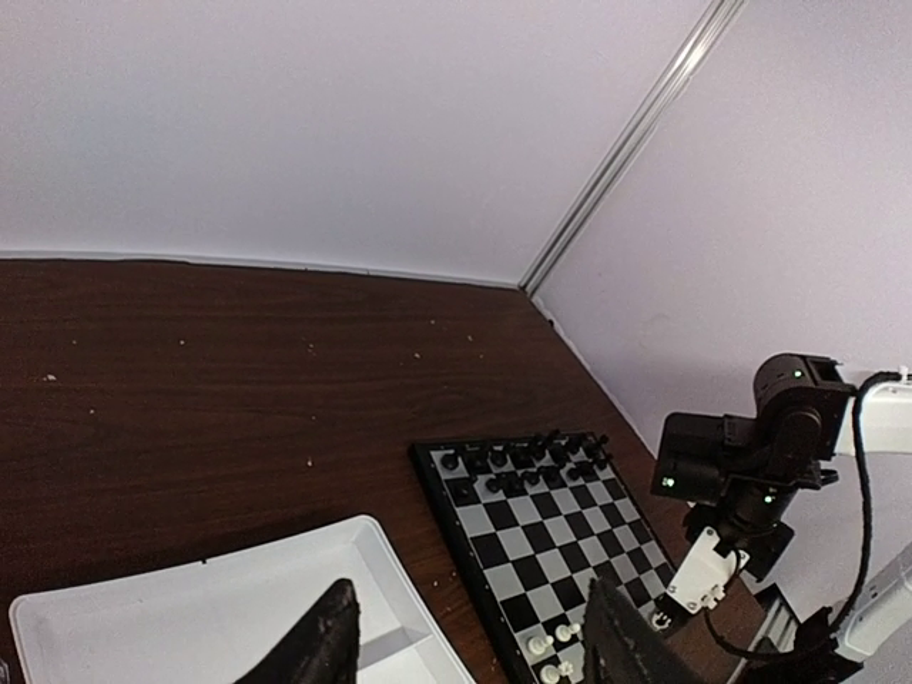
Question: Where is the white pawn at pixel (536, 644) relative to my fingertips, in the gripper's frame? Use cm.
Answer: In the gripper's frame, the offset from the fingertips to the white pawn at pixel (536, 644) is 5.4 cm to the right, 27.6 cm down and 15.6 cm forward.

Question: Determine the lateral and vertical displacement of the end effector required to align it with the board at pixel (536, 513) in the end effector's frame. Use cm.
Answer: To line the gripper up with the board at pixel (536, 513) in its own frame, it should move 6.5 cm to the right and 25.4 cm down.

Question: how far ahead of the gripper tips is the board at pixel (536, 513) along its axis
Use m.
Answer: Projected onto the approach axis, the distance from the fingertips to the board at pixel (536, 513) comes to 0.299 m.

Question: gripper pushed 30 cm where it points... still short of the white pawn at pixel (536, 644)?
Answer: No.

